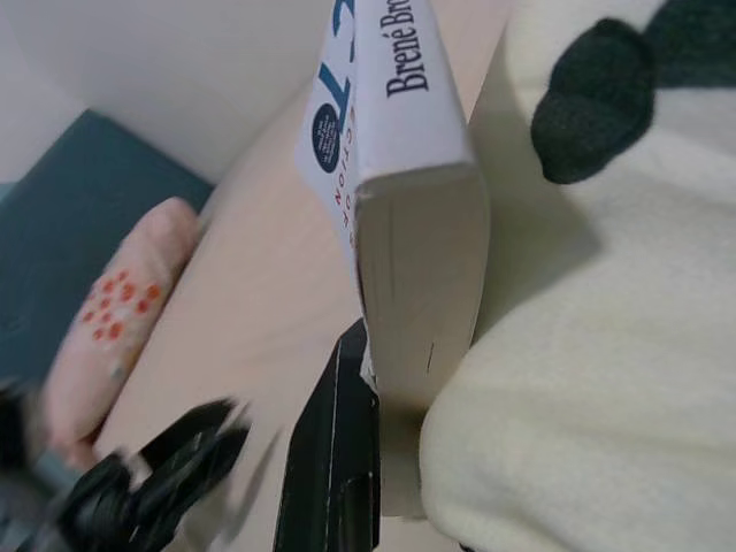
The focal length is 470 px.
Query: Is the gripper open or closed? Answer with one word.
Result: Open
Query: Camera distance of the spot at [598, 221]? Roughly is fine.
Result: 64 mm
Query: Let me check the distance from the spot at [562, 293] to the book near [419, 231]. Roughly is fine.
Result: 23 mm
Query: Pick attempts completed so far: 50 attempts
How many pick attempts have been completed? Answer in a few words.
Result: 50 attempts
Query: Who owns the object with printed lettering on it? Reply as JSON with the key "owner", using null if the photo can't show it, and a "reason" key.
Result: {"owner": null, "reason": "The photo can't show who owns it."}
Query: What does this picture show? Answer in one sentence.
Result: A white book with Brené Brown's name on its spine stands by black gripper fingers, next to cream fabric with dark spots, with a pinkish roll-shaped item with red-orange spots and a dark teal item in the background.
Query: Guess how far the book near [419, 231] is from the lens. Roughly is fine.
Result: 55 mm
